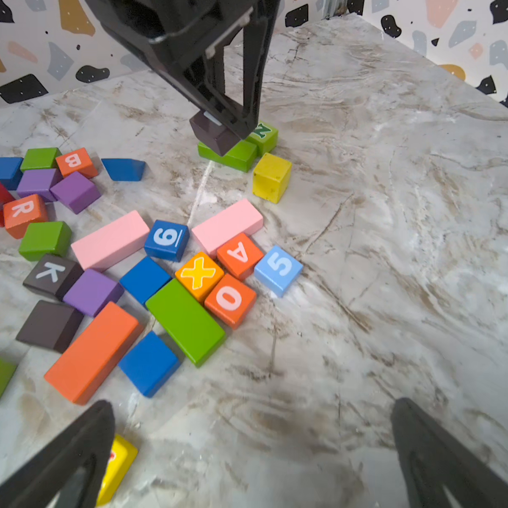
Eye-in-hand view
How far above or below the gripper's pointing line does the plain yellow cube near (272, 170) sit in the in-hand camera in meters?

up by 0.03 metres

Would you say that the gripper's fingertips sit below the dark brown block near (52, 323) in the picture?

yes

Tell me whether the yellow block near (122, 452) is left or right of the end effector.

left

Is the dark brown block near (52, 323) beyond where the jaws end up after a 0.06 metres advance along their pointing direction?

yes

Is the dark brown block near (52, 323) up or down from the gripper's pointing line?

down

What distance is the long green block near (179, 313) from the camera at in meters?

0.21 metres

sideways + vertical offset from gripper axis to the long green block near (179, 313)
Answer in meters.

left by 0.06 metres, down by 0.04 metres

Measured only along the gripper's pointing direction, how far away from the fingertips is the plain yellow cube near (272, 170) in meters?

0.21 metres

